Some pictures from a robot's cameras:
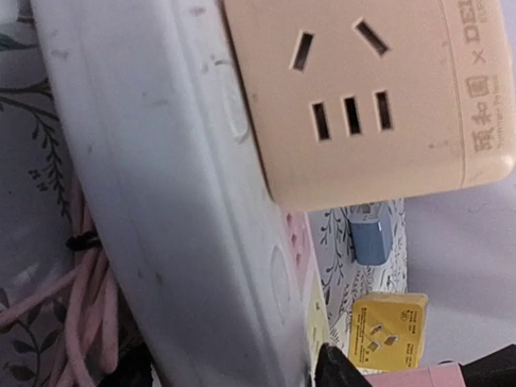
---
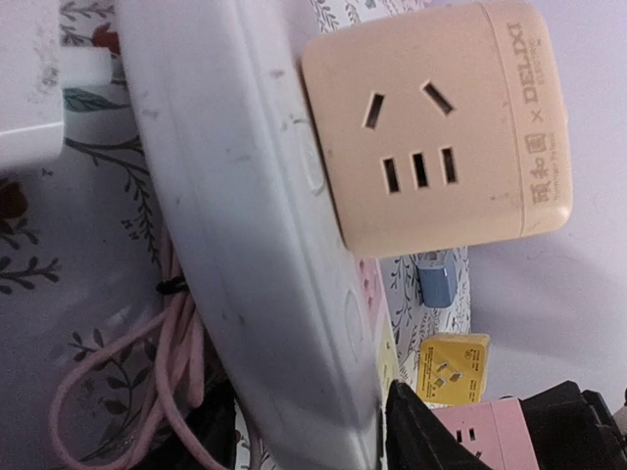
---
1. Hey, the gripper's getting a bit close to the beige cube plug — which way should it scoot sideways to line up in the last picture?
right
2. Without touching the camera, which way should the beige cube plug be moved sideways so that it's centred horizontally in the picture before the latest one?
left
